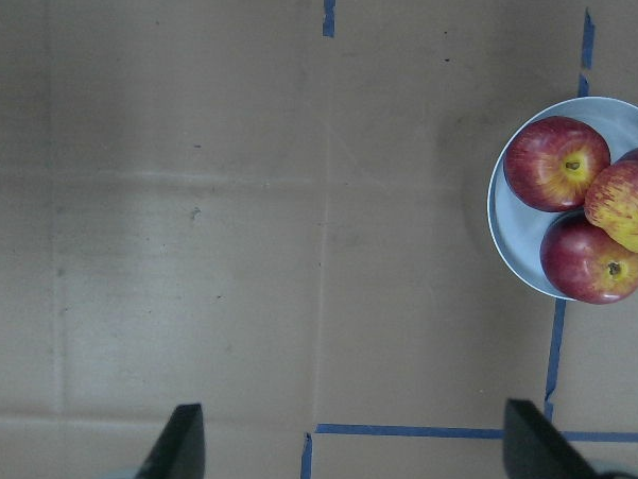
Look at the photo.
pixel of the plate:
(499,209)
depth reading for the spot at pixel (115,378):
47.3 cm
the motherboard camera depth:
not found
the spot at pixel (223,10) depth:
42.9 cm
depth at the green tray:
green tray not visible
